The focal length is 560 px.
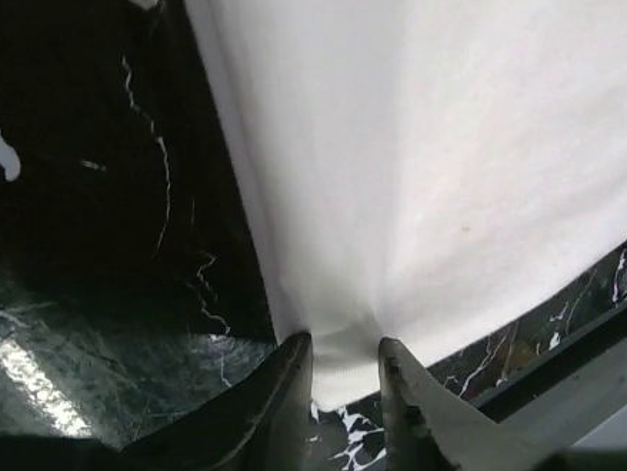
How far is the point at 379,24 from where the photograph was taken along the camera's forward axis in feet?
0.363

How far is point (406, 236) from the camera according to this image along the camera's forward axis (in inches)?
5.96

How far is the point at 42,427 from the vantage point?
12.3 cm

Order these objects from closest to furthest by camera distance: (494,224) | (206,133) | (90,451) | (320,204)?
1. (90,451)
2. (206,133)
3. (320,204)
4. (494,224)

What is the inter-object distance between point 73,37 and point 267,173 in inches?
1.70

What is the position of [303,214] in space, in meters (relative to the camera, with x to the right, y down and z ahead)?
(-0.002, -0.004, 0.127)

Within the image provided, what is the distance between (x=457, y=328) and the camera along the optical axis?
0.620ft

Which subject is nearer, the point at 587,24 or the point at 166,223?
the point at 166,223

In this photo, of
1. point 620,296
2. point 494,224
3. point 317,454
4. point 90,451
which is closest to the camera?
point 90,451

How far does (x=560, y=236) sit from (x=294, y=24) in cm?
13.5

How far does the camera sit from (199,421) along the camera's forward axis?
87mm

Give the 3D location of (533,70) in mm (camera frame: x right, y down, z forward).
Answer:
(56, -42, 141)

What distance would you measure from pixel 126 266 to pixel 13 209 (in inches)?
0.94

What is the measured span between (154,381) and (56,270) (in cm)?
4.2

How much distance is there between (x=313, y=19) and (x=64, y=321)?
7.5 cm

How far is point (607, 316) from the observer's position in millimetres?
294

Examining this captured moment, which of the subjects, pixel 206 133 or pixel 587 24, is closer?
pixel 206 133

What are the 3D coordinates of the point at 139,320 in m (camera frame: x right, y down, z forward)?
(-0.037, 0.018, 0.121)

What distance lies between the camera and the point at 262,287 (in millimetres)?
136

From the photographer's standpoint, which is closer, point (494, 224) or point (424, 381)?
point (424, 381)

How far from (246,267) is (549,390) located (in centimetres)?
23.2

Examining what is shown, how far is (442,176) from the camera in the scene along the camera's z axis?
0.477 ft

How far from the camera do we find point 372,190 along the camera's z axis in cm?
13.5
